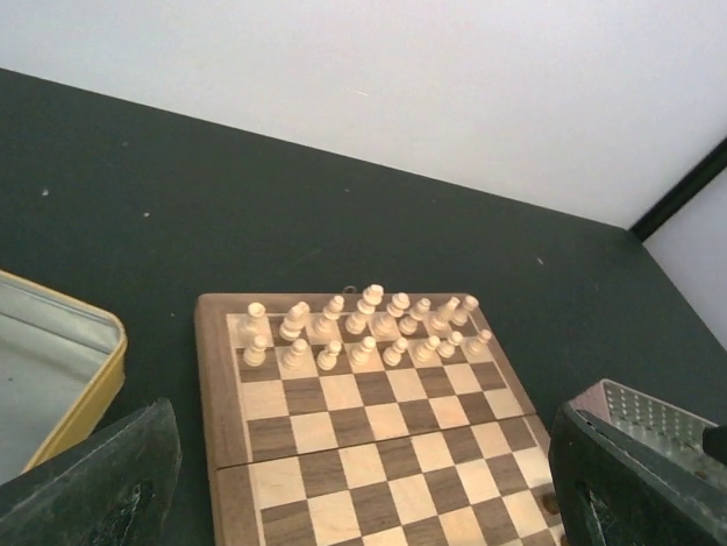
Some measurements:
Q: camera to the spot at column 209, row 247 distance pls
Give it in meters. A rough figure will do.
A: The spot at column 209, row 247 sits about 0.44 m away.
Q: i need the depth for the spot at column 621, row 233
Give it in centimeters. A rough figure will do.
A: Maybe 84 cm.
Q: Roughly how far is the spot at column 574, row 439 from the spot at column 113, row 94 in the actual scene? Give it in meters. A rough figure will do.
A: Around 0.65 m, point to point.
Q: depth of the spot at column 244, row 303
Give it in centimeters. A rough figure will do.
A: Estimated at 38 cm.
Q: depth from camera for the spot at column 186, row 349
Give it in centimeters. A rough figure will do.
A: That's 36 cm.
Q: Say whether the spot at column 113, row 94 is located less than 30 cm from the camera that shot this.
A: No.
